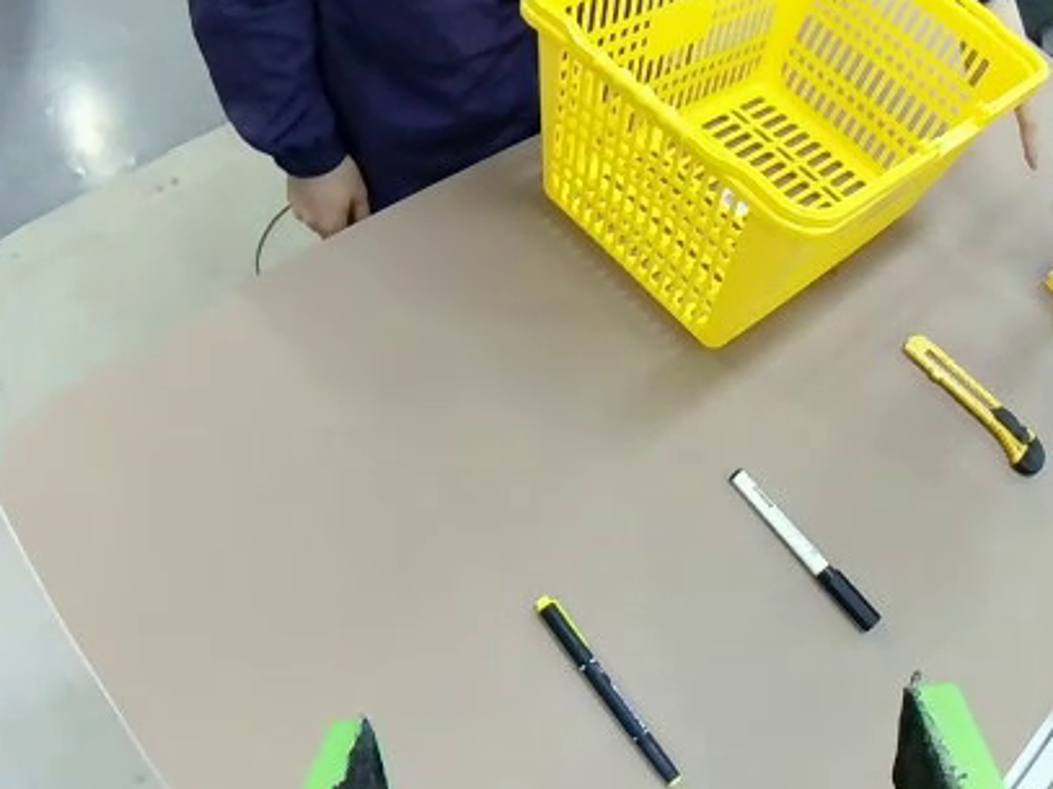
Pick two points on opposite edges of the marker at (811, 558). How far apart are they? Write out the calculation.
Real size ≈ 13.7 cm
Edges: (733, 474), (874, 626)
Apparent size = √((874 - 733)² + (626 - 474)²) = 207 px
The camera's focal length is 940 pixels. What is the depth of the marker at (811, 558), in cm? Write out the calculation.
Depth = focal length × real size / apparent size = 940 × 13.7 / 207 = 62.2 cm
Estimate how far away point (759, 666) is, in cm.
55.8
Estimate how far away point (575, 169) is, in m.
0.634
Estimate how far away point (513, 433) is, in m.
0.607
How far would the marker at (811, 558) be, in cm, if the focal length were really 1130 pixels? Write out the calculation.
Depth = focal length × real size / apparent size = 1130 × 13.7 / 207 = 74.8 cm
